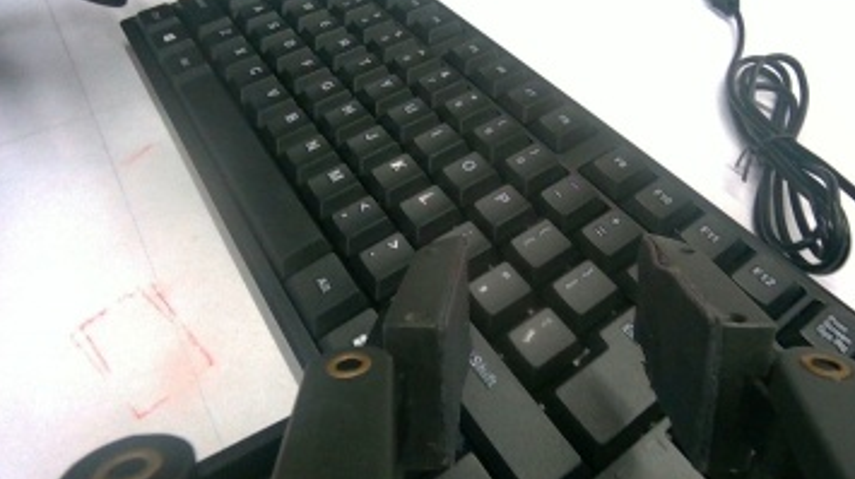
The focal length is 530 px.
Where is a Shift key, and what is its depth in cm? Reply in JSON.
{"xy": [531, 460], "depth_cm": 11.8}
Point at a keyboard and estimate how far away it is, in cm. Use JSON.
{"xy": [379, 138], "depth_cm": 18.3}
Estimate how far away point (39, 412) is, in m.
0.146
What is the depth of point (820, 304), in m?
0.141
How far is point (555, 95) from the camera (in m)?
0.200
